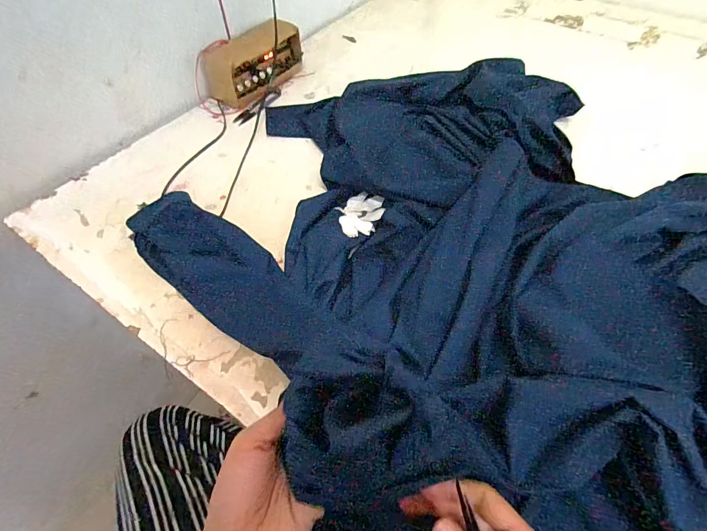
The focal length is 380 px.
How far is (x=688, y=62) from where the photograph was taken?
73.8 centimetres

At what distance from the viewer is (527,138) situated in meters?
0.527

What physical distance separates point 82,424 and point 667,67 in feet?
4.806

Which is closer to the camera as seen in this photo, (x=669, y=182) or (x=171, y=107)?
(x=669, y=182)

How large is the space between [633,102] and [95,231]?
0.916m

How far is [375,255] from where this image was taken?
0.456m

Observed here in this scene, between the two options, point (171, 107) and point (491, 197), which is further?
point (171, 107)

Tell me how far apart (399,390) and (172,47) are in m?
0.629

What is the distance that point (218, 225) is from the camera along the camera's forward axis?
1.561 feet

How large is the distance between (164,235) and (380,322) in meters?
0.282

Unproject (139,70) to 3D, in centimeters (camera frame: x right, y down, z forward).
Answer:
(-33.2, -30.4, 58.8)

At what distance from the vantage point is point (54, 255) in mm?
484

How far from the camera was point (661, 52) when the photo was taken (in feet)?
2.502

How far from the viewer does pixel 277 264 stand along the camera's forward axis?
46.8cm

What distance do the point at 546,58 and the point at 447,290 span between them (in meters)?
0.644

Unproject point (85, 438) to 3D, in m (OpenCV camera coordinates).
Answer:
(-0.631, 0.406, 0.897)

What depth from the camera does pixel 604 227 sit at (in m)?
0.416

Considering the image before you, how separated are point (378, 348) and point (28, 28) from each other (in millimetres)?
558

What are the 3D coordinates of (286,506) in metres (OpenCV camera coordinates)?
(-0.044, 0.158, 0.250)

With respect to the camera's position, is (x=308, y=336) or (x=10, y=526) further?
(x=10, y=526)

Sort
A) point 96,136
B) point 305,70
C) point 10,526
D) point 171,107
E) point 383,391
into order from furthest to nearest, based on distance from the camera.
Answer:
point 10,526
point 305,70
point 171,107
point 96,136
point 383,391

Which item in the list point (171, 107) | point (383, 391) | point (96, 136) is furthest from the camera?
point (171, 107)

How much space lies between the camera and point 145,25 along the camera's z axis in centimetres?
57.0
